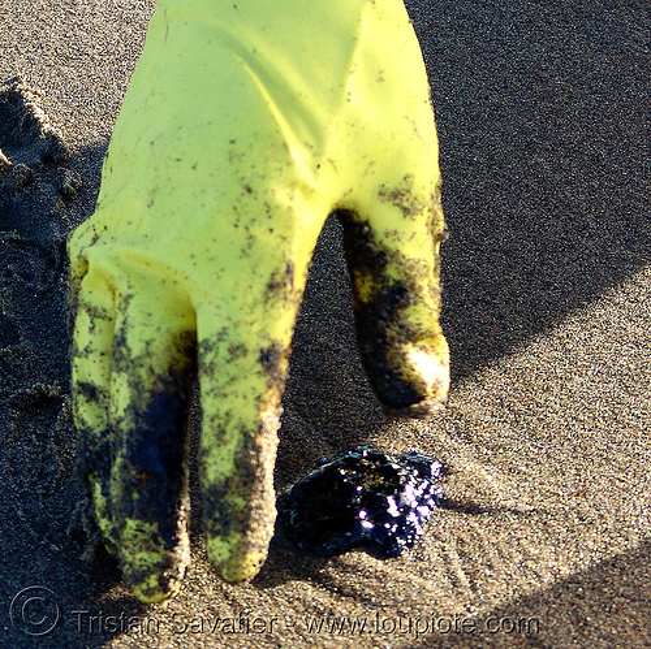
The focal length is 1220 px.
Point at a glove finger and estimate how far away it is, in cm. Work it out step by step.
Position in the image: (245, 418)
Opposite edges: (229, 579), (255, 282)
Apparent span = sqrt((255 - 229)**2 + (579 - 282)**2) = 298 px
Actual span ~ 7.5 cm
Depth = focal length * actual span / apparent span = 1220 * 7.5 / 298 = 30.7 cm
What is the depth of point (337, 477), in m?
0.35
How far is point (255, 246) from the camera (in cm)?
31.0
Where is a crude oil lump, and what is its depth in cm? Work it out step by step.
Position in the image: (362, 502)
Opposite edges: (283, 522), (439, 487)
Apparent span = sqrt((439 - 283)**2 + (522 - 487)**2) = 160 px
Actual span ~ 4.6 cm
Depth = focal length * actual span / apparent span = 1220 * 4.6 / 160 = 35.1 cm
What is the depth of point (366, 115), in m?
0.33
